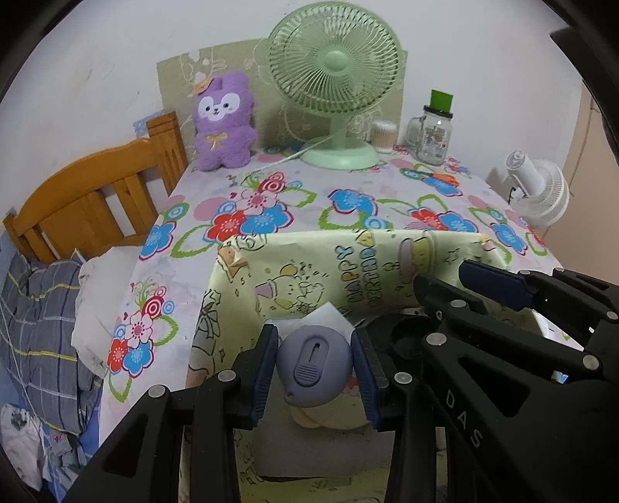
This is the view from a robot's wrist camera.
The distance between the lens and the round grey gadget at [315, 366] is 10.6 centimeters.
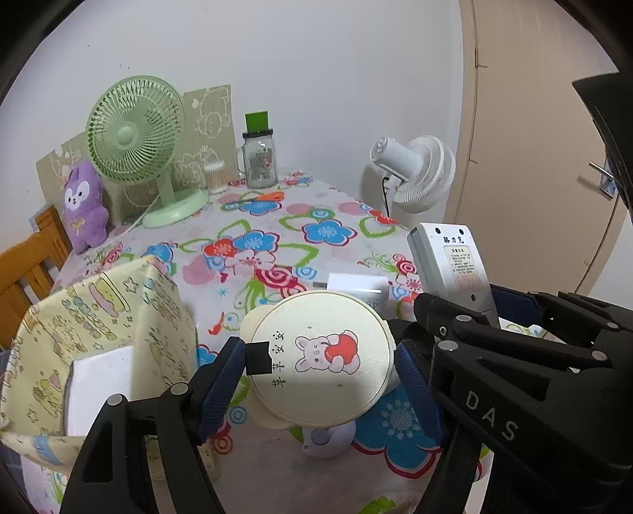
The distance between the lens and the round cream box at [323, 356] is 11.2 centimeters.
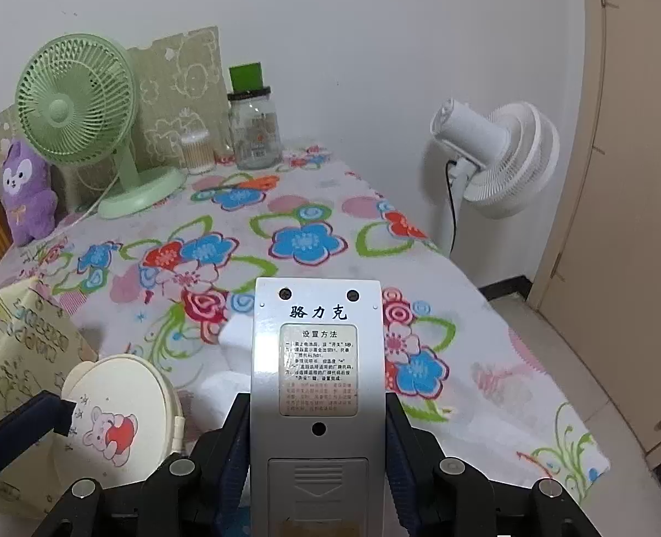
The distance between the lens and the grey remote at [318, 380] is 10.2 centimeters.
